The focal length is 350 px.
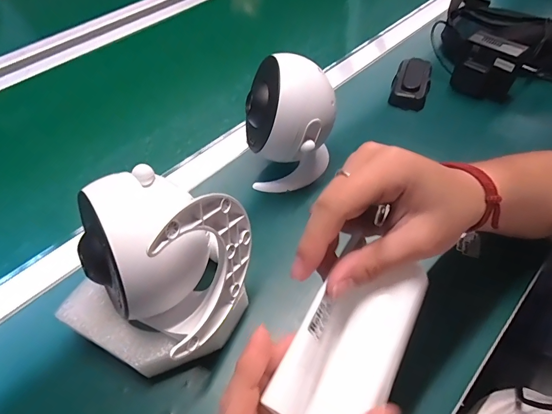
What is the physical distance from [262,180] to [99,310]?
8.89 inches

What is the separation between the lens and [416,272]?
0.201 m

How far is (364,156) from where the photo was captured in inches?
7.72

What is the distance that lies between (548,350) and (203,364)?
2.997 feet

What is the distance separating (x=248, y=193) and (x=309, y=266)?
0.266m

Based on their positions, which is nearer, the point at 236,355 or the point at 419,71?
the point at 236,355

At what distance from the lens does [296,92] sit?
35.5 cm

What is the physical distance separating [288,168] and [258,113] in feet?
0.255

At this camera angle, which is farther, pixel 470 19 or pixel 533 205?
pixel 470 19

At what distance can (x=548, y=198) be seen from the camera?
283 millimetres

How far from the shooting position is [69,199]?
1.423 ft

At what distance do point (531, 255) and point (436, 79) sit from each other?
0.296m

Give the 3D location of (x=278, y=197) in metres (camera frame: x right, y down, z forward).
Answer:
(0.003, -0.011, 0.436)

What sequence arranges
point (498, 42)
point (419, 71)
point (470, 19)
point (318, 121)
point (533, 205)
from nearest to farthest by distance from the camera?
1. point (533, 205)
2. point (318, 121)
3. point (498, 42)
4. point (419, 71)
5. point (470, 19)

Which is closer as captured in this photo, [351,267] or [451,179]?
[351,267]

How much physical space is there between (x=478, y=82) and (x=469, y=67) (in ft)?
0.089

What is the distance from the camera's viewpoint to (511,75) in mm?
473

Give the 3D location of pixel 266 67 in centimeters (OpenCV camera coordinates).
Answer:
(-1.0, -15.1, 37.9)

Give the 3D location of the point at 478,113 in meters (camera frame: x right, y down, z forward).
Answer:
(0.287, -0.133, 0.498)

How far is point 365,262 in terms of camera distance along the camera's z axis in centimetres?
18.3

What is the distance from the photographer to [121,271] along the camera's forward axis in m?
0.236

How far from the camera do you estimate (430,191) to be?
187mm

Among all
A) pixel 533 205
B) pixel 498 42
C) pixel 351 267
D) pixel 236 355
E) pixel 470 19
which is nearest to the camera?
pixel 351 267
